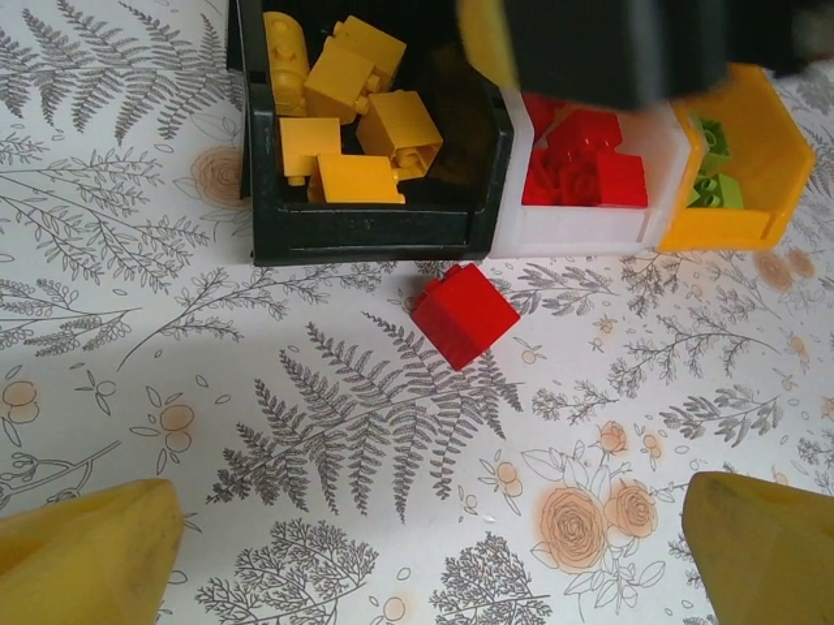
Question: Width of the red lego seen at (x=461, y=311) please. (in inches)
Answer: 1.7

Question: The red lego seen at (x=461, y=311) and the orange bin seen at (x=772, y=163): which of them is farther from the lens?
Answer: orange bin

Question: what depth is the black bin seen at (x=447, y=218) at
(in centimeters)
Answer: 25.0

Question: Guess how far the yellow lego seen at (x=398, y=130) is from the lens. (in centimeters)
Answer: 27.5

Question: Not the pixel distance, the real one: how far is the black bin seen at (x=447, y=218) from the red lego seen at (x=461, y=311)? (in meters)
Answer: 0.047

